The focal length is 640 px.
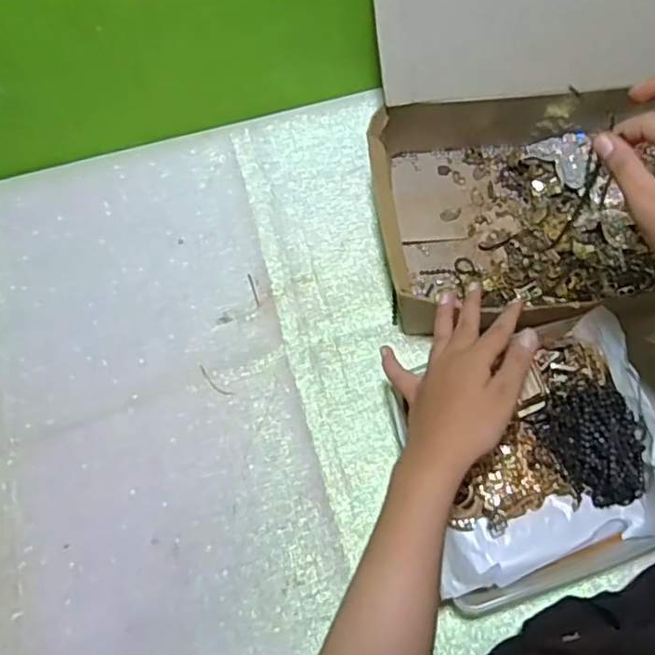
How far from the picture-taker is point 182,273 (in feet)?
2.212

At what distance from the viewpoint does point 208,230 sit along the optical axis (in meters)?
0.687

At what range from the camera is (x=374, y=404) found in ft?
1.963

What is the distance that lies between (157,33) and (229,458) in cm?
38.0

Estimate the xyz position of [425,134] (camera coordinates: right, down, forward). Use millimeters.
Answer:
(99, -190, 618)

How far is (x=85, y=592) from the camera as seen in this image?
58.5 cm

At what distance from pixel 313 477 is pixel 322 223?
0.255m

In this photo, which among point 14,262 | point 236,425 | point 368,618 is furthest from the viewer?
point 14,262

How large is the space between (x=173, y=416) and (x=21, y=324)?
7.02 inches

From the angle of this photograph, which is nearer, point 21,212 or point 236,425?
point 236,425

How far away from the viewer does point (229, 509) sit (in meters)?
0.587

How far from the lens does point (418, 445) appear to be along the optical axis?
0.423 meters

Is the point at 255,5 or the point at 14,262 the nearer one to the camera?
the point at 255,5

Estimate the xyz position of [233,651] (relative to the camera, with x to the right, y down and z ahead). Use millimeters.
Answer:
(-69, 258, 547)

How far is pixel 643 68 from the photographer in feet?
1.752

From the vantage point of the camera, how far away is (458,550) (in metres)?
0.535

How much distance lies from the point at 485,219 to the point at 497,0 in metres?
0.198

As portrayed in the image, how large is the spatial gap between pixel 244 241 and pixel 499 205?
0.259 meters

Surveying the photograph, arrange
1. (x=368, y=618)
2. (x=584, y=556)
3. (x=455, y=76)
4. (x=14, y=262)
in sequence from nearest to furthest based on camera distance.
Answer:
(x=368, y=618)
(x=584, y=556)
(x=455, y=76)
(x=14, y=262)

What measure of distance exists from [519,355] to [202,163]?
0.424m

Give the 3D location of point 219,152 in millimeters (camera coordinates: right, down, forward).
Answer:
(-107, -186, 714)

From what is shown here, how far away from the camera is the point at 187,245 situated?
684mm

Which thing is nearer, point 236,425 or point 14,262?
point 236,425
